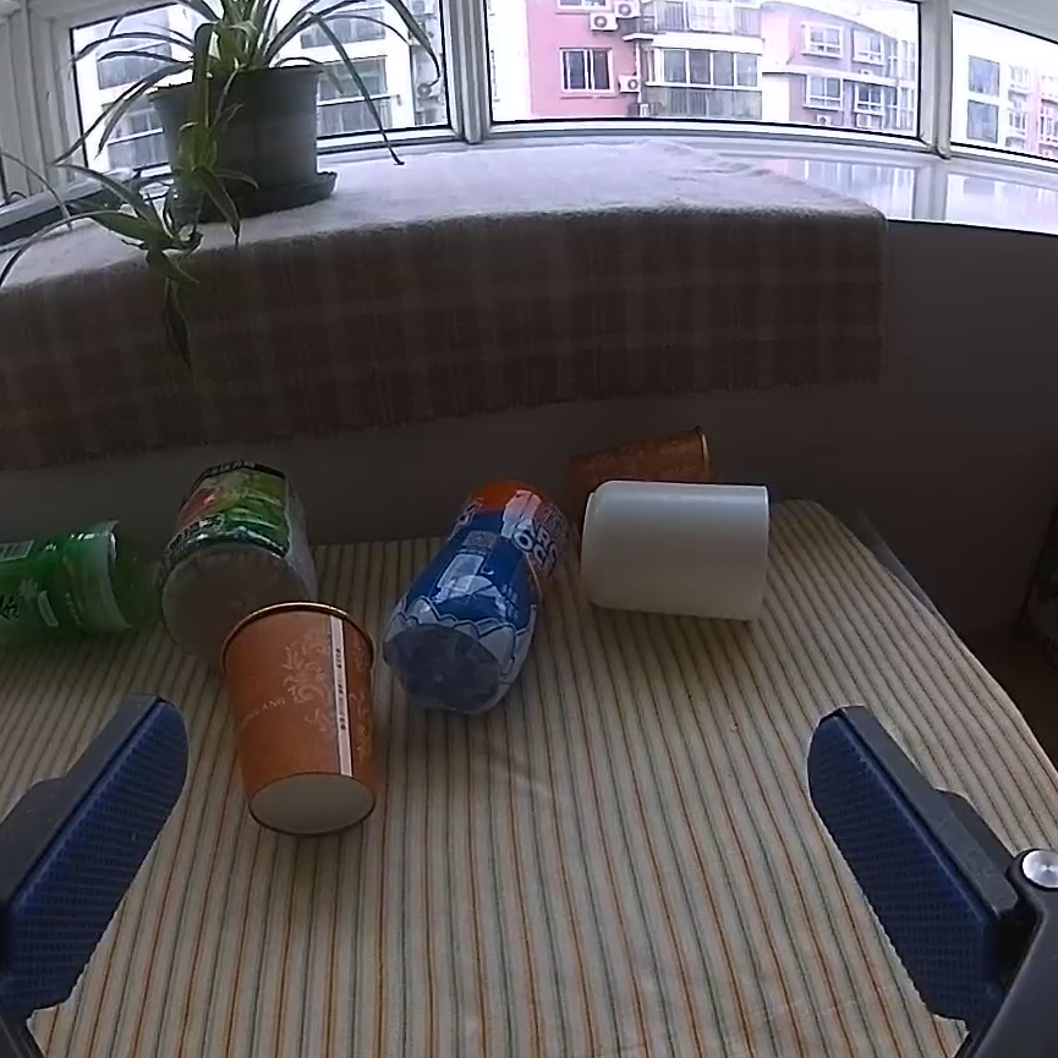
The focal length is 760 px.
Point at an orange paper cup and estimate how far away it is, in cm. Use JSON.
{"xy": [291, 661], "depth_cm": 30.3}
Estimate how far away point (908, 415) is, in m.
0.543
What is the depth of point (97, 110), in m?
1.046
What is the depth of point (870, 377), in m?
0.513
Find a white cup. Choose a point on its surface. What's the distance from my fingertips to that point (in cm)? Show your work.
Where the fingertips would meet: at (495, 688), depth ≈ 12.9 cm
White cup: at (658, 546), depth ≈ 37.9 cm
Ahead = object depth − fingertip depth = 37.9 − 12.9 = 25.0 cm
Right of the fingertips ≈ 8.6 cm
Down from the fingertips ≈ -0.3 cm
Distance = √(ahead² + right² + down²) = √(25.0² + 8.6² + (-0.3)²) = 26.4 cm
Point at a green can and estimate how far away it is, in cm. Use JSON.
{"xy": [81, 584], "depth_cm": 37.6}
